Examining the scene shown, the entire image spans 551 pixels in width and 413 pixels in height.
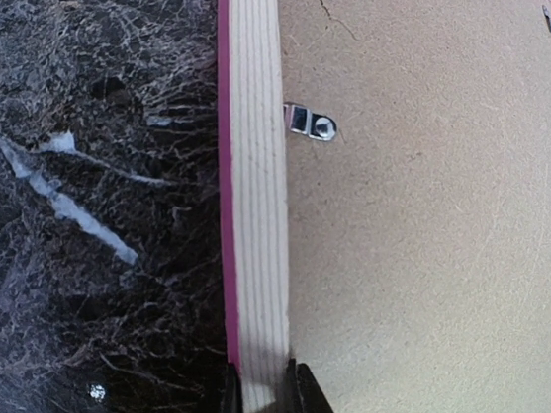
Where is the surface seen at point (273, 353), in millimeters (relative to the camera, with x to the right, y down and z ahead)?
(0, 39, 84)

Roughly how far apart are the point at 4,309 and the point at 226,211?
0.260ft

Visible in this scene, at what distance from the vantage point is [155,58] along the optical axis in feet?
0.307

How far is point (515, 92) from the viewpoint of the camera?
0.132m

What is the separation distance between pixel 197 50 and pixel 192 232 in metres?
0.057

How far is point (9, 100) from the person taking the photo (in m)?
0.079

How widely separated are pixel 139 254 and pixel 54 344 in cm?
4.3

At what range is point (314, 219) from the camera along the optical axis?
0.102m

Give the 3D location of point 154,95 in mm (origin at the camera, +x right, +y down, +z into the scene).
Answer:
(-36, -34, 94)

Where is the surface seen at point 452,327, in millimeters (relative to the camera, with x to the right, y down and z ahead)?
(73, 49, 120)

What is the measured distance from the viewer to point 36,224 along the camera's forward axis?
8.3 cm

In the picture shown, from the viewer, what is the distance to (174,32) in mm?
95

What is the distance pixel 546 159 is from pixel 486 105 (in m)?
0.059

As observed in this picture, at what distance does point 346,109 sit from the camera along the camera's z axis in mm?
104

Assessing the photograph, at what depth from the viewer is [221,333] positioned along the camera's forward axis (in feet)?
0.336

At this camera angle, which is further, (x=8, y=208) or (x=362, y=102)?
(x=362, y=102)

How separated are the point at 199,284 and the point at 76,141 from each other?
0.187ft

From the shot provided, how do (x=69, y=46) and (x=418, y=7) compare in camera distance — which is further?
(x=418, y=7)

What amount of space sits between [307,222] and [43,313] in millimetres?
87

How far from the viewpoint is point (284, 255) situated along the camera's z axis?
0.283 ft

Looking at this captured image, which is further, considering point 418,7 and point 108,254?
point 418,7
